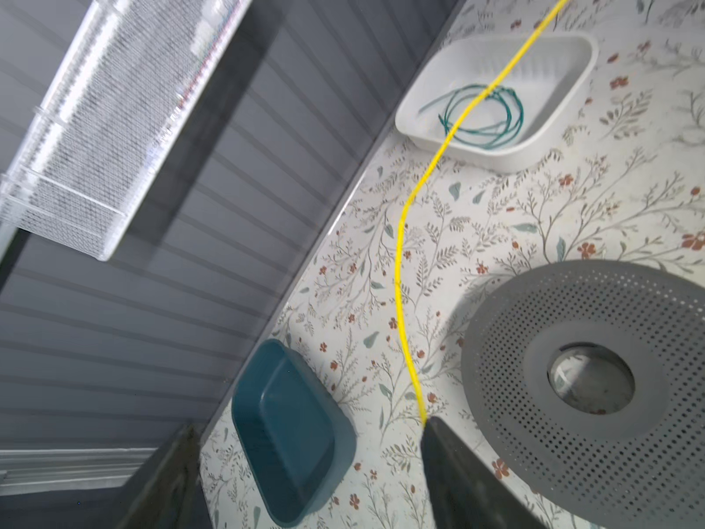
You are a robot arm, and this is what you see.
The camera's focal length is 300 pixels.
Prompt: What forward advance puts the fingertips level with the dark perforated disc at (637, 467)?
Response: About 66 mm along the axis.

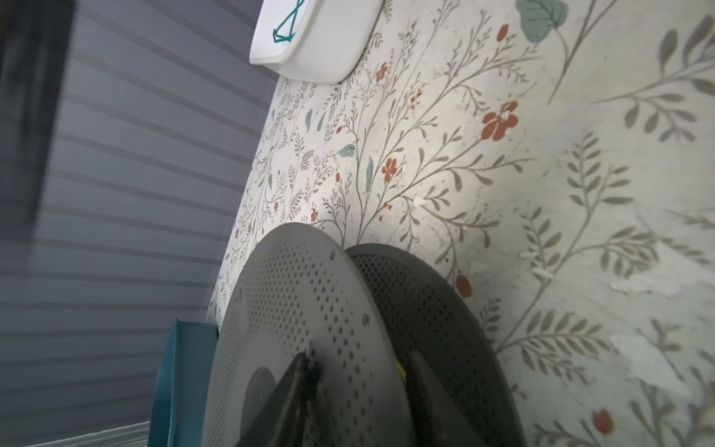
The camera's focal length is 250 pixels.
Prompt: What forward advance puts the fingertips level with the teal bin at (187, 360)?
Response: About 183 mm along the axis.

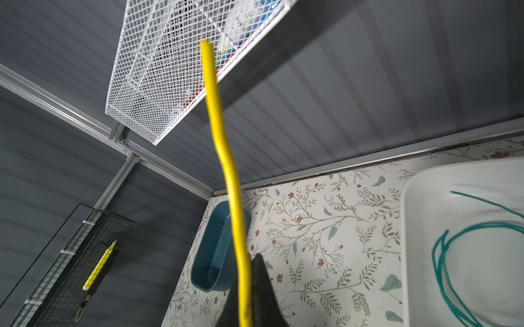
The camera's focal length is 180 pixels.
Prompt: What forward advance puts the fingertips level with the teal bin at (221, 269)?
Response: About 244 mm along the axis.

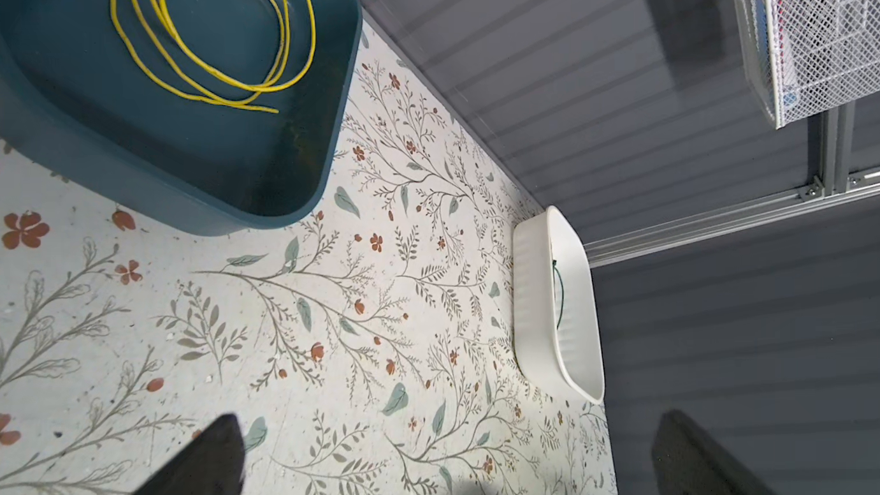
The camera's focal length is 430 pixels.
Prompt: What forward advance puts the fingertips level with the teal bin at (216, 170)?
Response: About 194 mm along the axis.

